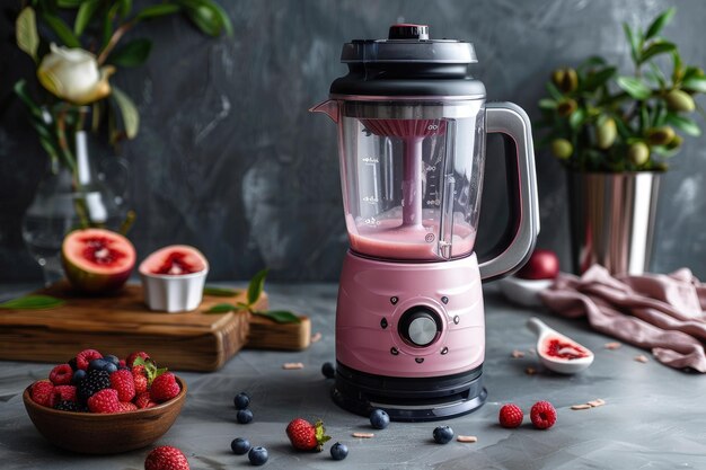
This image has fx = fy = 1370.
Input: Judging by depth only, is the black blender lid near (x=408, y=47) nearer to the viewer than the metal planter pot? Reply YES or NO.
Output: YES.
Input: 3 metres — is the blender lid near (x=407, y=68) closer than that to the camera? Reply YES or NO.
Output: YES.
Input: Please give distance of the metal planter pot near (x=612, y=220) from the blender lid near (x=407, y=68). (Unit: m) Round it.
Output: Around 0.6 metres.
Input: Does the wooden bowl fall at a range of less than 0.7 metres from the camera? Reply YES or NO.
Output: NO.
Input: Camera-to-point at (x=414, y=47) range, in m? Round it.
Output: That's 1.4 metres.
